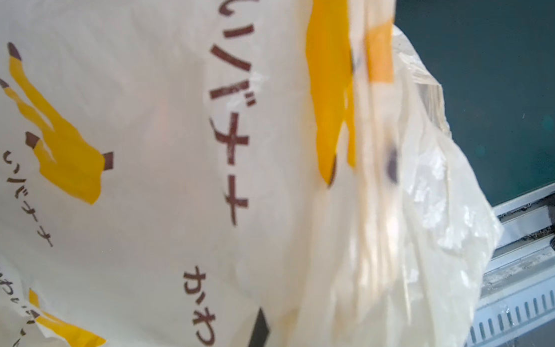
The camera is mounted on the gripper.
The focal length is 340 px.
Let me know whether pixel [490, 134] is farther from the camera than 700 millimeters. no
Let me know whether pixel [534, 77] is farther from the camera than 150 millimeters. yes
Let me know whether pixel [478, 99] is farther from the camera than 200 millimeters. yes
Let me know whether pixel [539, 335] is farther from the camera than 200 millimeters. yes
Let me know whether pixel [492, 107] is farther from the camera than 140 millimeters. yes
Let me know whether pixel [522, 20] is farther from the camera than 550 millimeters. no
